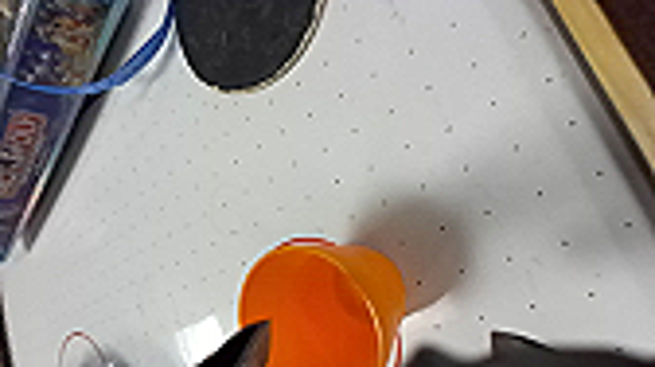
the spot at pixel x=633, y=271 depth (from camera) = 157 mm.
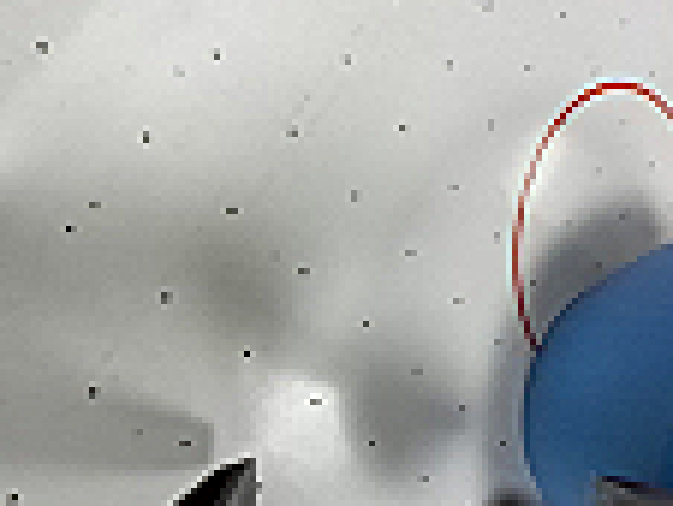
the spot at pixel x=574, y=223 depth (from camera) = 195 mm.
